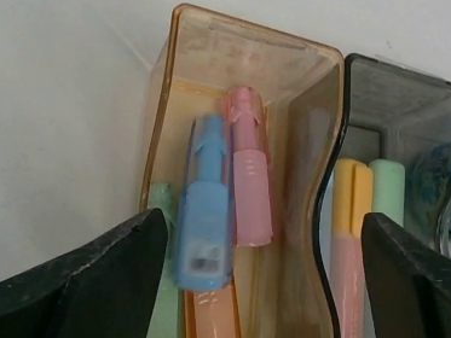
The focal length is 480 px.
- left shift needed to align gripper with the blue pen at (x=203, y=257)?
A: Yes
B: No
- A
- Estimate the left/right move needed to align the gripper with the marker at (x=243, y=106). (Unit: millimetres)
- left: 14 millimeters
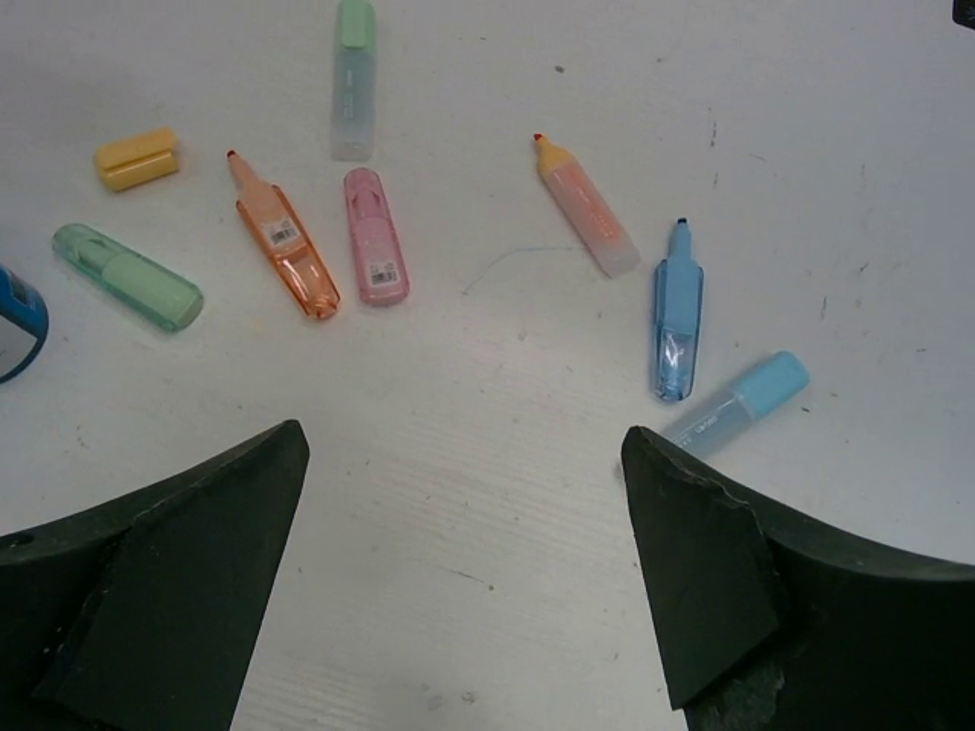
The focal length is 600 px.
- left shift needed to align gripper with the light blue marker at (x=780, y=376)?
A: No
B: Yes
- A
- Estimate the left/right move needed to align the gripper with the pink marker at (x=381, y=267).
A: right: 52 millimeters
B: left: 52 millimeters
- B
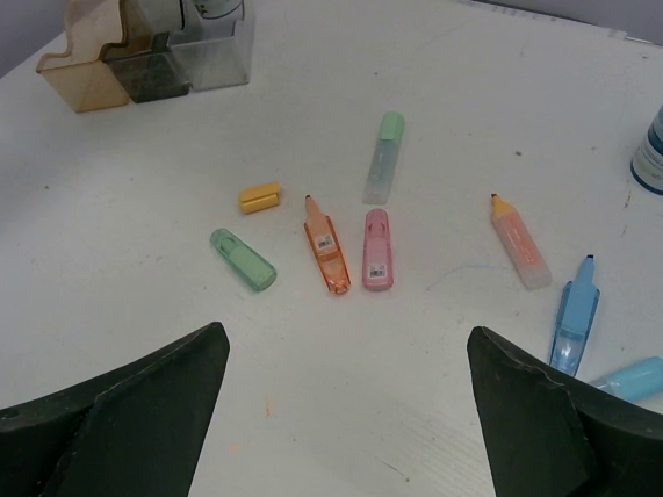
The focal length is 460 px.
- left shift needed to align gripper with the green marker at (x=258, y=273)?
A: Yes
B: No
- A
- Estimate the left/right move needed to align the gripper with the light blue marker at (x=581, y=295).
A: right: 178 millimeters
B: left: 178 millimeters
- A
